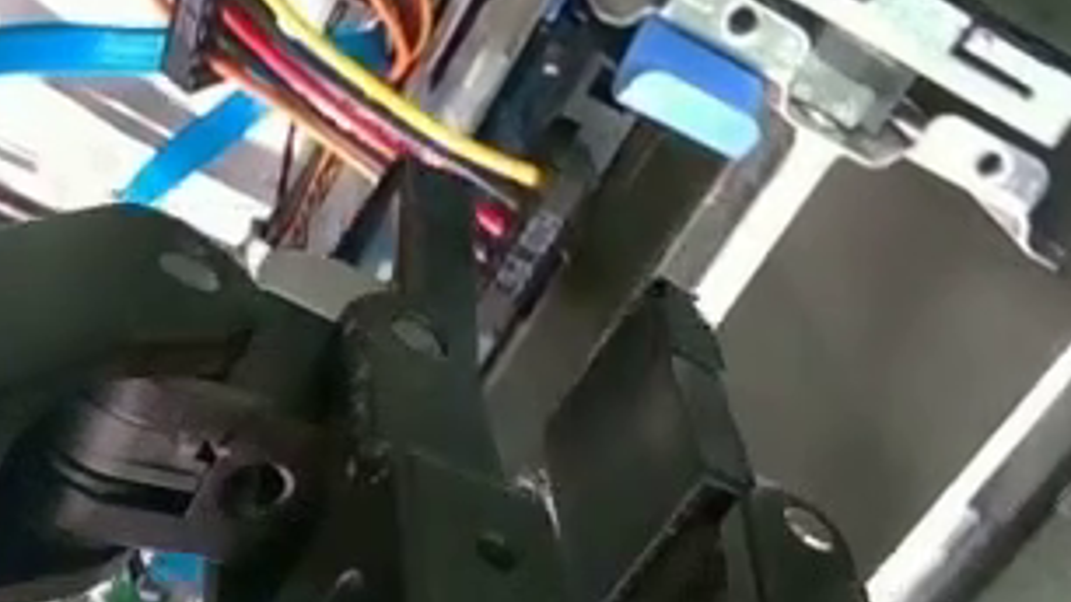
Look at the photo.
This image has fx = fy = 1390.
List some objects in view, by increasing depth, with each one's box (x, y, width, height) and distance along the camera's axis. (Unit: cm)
- blue plastic latch: [616, 18, 150, 143], 15.4 cm
- blue flat cable: [119, 91, 147, 115], 25.5 cm

